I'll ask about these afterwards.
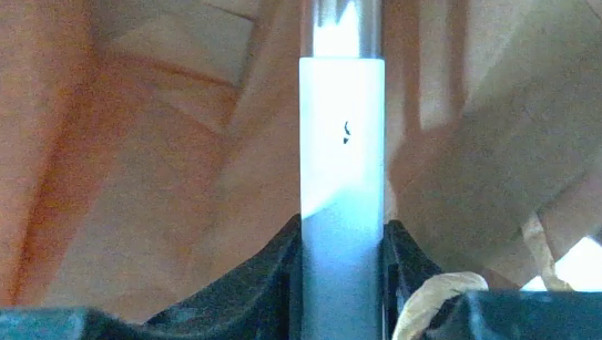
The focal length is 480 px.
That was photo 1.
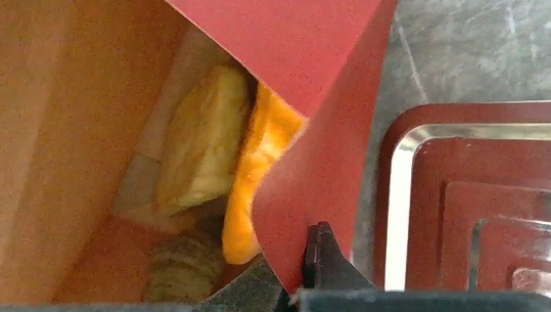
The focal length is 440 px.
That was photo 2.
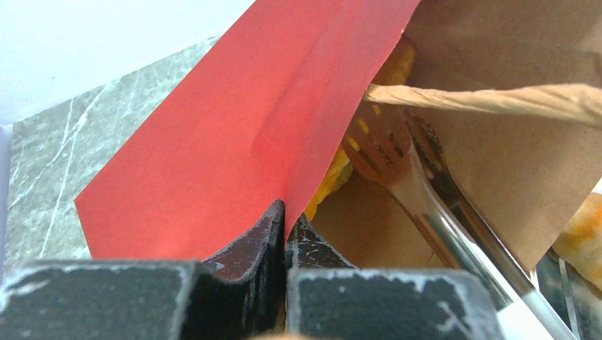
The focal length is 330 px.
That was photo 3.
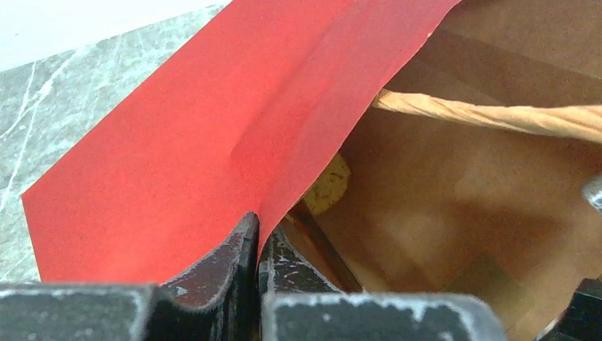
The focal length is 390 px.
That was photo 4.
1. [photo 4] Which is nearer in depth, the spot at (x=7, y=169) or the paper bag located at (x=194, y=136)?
the paper bag located at (x=194, y=136)
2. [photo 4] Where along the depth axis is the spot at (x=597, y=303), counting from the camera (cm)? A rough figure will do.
about 14 cm
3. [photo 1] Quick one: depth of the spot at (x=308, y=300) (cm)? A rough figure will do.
about 12 cm
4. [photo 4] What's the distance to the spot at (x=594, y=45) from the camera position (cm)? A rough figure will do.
about 16 cm
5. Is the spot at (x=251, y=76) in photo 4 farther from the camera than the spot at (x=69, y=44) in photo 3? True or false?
false
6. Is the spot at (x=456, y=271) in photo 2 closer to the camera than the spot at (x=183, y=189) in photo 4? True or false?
false
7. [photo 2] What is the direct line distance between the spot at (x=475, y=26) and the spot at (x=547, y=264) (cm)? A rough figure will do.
about 14 cm
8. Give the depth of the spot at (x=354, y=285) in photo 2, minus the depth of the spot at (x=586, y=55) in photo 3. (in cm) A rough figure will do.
-7 cm
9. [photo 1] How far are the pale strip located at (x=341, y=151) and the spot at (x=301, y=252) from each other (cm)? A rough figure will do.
about 3 cm
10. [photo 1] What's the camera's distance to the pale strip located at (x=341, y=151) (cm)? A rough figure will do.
about 12 cm
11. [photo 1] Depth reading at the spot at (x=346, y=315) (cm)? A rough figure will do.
about 12 cm
